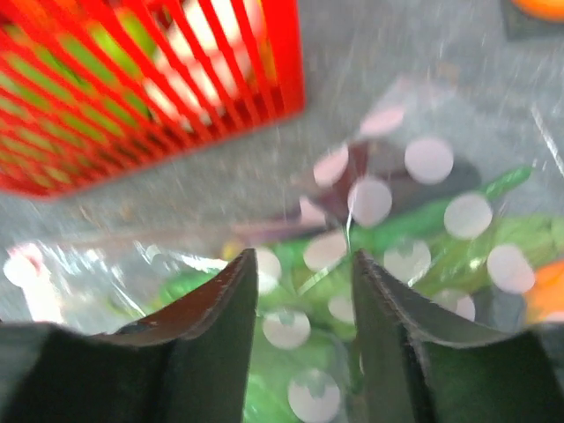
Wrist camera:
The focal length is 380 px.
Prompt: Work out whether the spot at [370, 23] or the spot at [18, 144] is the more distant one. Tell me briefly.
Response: I'd go with the spot at [370, 23].

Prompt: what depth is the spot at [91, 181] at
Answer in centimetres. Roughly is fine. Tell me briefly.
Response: It's roughly 34 centimetres from the lens.

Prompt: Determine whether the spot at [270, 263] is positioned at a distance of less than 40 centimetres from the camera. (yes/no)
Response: yes

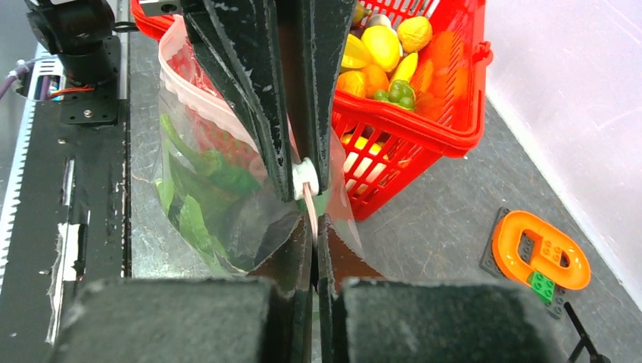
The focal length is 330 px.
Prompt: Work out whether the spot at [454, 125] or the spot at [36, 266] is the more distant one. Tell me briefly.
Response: I'd go with the spot at [36, 266].

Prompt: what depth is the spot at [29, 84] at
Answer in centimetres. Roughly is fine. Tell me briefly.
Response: It's roughly 49 centimetres from the lens.

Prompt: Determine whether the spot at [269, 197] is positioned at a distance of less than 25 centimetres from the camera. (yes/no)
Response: yes

